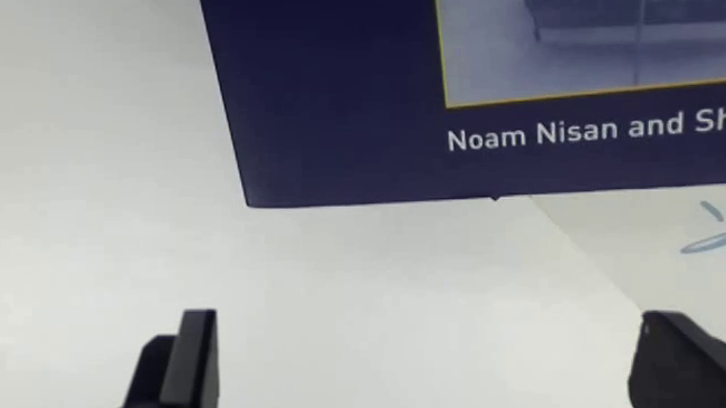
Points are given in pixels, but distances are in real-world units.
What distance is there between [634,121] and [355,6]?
0.08 metres

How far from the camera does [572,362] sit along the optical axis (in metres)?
0.30

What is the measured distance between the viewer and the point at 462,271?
11.42 inches

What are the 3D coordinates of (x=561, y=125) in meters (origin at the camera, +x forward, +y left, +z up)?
(0.210, -0.051, 0.020)

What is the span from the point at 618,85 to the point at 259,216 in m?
0.15

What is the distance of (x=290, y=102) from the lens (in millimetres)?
221

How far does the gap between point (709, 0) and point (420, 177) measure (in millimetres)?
81

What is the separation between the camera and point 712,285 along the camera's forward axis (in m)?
0.26

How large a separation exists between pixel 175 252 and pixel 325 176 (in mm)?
114

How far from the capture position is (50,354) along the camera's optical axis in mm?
359

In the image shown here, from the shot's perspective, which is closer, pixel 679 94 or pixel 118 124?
pixel 679 94

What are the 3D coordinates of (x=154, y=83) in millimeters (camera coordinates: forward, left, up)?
(284, 79, 46)

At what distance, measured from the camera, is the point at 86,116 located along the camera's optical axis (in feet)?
0.97

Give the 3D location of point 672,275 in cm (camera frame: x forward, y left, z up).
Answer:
(25.7, -9.8, -2.3)

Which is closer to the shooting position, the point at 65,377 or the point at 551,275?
the point at 551,275

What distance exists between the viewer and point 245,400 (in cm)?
34.4

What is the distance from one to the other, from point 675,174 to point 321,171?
0.10 meters

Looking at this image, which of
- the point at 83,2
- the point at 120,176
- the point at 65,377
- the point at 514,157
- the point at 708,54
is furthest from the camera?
the point at 65,377

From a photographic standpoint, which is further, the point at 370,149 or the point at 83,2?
the point at 83,2

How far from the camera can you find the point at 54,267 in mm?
334

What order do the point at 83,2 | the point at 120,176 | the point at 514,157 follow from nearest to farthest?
1. the point at 514,157
2. the point at 83,2
3. the point at 120,176

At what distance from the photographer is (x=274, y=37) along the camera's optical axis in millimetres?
214

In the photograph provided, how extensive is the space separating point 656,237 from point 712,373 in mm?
120
